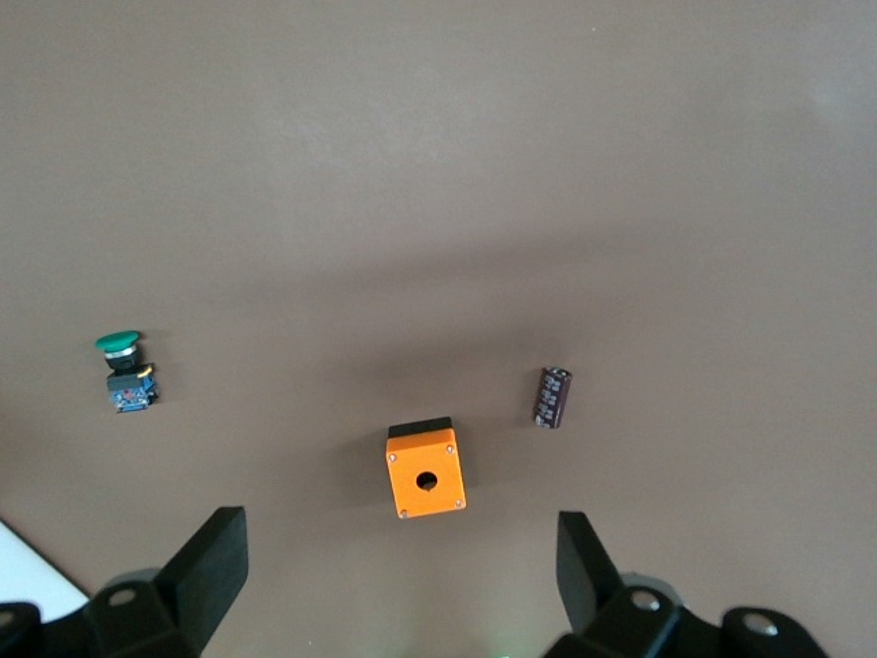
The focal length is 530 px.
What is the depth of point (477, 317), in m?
0.566
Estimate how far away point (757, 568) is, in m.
0.682
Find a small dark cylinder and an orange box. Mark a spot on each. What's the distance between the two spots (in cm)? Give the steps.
Small dark cylinder: pixel (551, 395), depth ~ 57.0 cm
Orange box: pixel (426, 470), depth ~ 54.2 cm
Difference across the image ~ 15.2 cm
Depth difference = 57.0 - 54.2 = 2.8 cm
Distance = sqrt(difference across the image**2 + depth difference**2) = sqrt(15.2**2 + 2.8**2) = 15.5 cm
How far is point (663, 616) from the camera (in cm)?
10.0
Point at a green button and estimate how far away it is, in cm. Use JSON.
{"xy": [125, 368], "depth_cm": 53.1}
